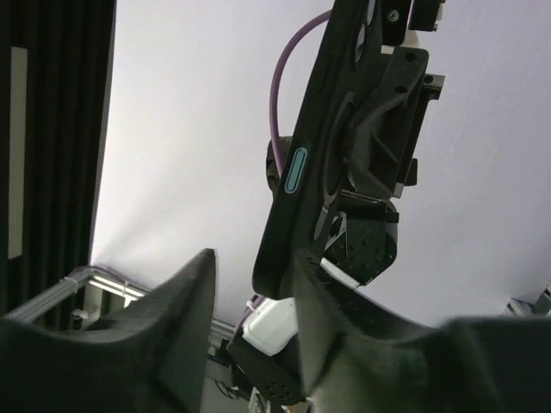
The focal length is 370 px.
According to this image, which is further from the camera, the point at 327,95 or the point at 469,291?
the point at 469,291

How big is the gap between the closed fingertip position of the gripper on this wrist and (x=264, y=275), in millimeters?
9

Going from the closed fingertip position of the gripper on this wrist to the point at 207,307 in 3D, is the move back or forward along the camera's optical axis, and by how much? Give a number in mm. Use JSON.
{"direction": "back", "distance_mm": 31}

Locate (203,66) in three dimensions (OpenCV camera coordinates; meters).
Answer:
(-0.144, -0.278, 0.735)

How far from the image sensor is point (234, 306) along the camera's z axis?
2.883 feet

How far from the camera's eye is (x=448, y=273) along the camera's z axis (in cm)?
74.0

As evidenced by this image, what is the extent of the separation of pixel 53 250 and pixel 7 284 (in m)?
0.348

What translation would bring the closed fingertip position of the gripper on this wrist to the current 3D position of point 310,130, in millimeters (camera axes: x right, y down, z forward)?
(23, -50, 1)

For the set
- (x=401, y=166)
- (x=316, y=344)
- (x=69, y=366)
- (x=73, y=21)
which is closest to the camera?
(x=69, y=366)

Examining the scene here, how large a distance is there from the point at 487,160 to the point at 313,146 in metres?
0.632

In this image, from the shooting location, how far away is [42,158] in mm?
2052

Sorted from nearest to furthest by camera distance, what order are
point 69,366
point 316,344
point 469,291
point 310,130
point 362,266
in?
point 69,366
point 316,344
point 310,130
point 362,266
point 469,291

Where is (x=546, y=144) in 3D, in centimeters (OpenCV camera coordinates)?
(45.2, -10.4, 64.2)

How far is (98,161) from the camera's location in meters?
2.531

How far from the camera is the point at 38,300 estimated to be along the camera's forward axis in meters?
0.777

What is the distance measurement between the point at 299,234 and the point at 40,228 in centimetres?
252.2

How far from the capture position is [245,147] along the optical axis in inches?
30.02

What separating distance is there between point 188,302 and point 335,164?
4.40 inches

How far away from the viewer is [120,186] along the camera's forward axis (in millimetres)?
860

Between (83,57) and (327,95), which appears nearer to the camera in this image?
(327,95)

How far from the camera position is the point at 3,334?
32mm

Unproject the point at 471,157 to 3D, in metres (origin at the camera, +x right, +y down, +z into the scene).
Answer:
(0.344, -0.086, 0.673)

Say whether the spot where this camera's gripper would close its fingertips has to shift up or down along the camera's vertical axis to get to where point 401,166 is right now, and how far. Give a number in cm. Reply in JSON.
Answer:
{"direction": "up", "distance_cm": 4.7}

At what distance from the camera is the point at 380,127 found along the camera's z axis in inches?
9.40

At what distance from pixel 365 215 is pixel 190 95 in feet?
1.758

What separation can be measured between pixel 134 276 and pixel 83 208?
6.316ft

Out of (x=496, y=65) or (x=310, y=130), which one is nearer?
(x=310, y=130)
